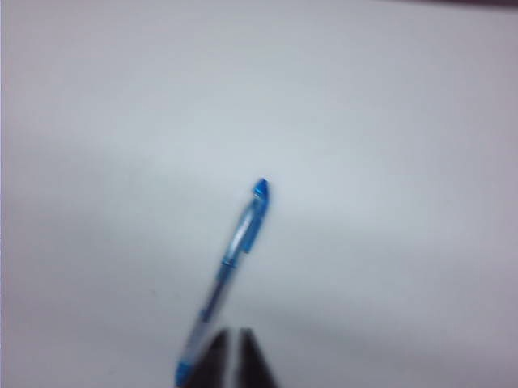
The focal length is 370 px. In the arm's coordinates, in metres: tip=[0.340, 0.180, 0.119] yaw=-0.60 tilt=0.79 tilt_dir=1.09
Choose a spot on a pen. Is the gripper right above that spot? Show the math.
Pen: at (248, 225)
Spot straight below the gripper: (282, 300)
Error right in the image ≈ -0.025 m
Error up in the image ≈ 0.052 m
Image right, in the arm's axes = (cos(yaw), sin(yaw)) = (cos(-0.60), sin(-0.60)) = (0.825, -0.565)
Image up, in the arm's axes = (-sin(yaw), cos(yaw)) = (0.565, 0.825)
Move = error right · image right + error up · image up = -0.025 · (0.825, -0.565) + 0.052 · (0.565, 0.825) = (0.009, 0.057) m
Target = tip + move = (0.340, 0.180) + (0.009, 0.057) = (0.349, 0.237) m
Length of the move = √(0.009² + 0.057²) = 0.058 m
Lined up (within 0.02 m)? 0.058 ≥ 0.02, so no
